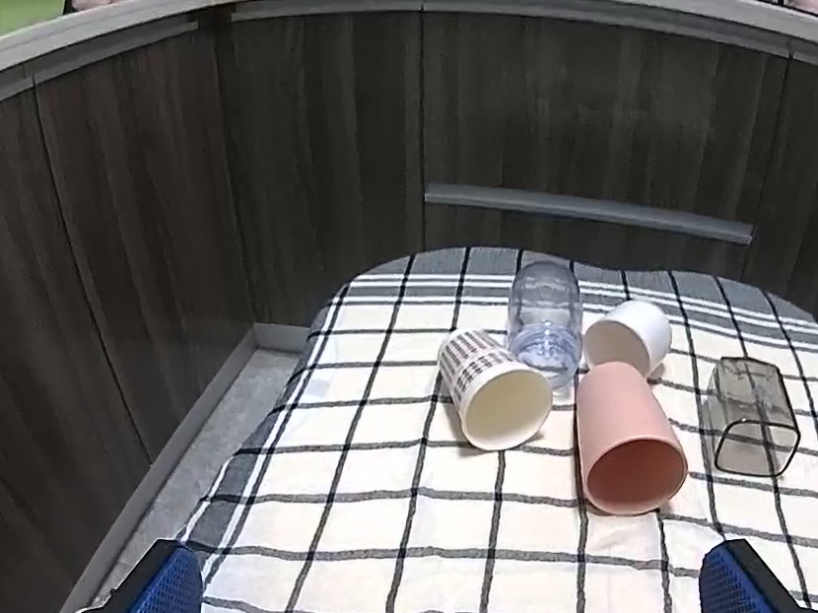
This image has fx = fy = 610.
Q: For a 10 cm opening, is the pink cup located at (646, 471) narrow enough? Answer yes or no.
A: yes
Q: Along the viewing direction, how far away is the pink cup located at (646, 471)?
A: ~42.1 cm
